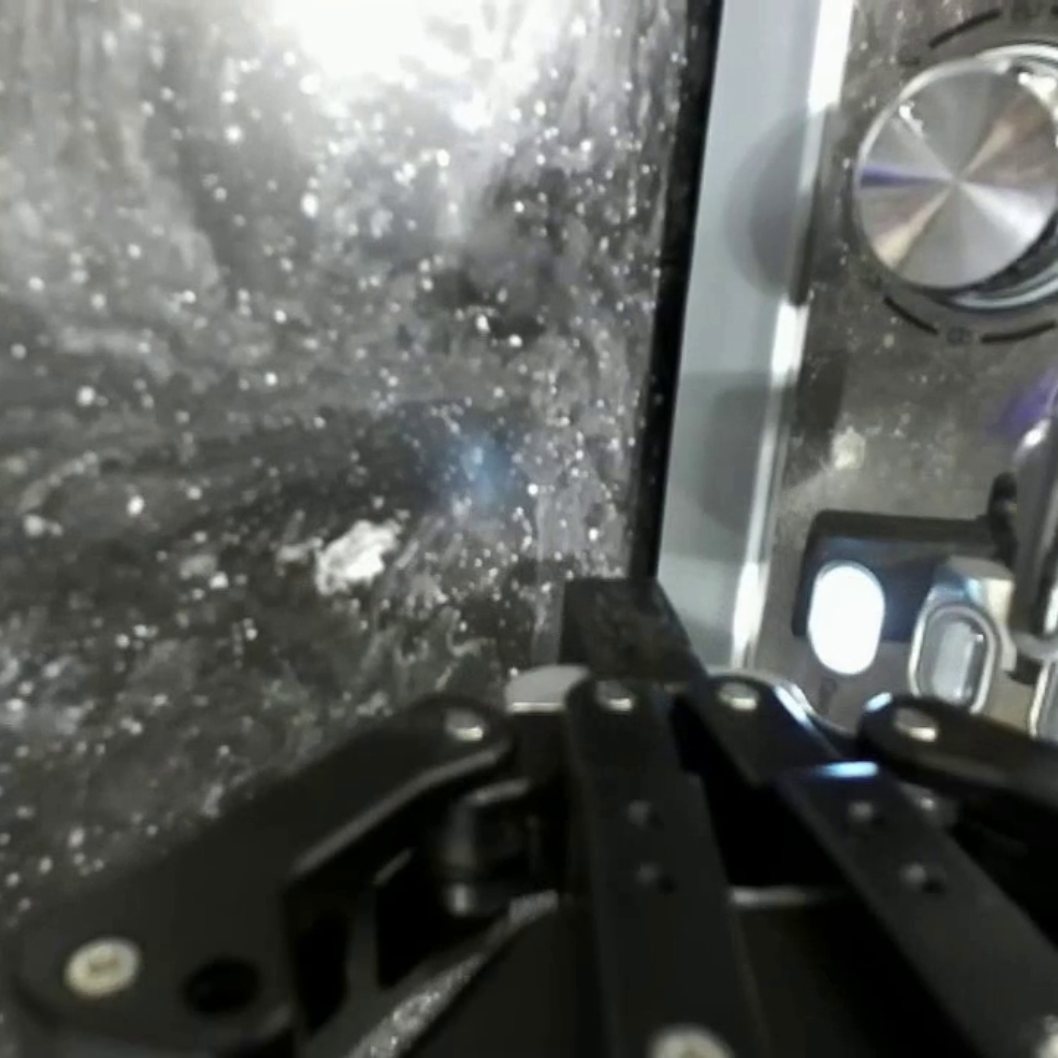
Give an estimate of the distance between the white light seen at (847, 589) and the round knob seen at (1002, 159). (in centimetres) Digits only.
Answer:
6.3
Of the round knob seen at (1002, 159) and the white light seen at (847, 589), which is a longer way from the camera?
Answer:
white light
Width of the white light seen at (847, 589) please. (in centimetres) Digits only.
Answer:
1.1
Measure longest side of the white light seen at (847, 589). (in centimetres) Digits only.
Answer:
1.7
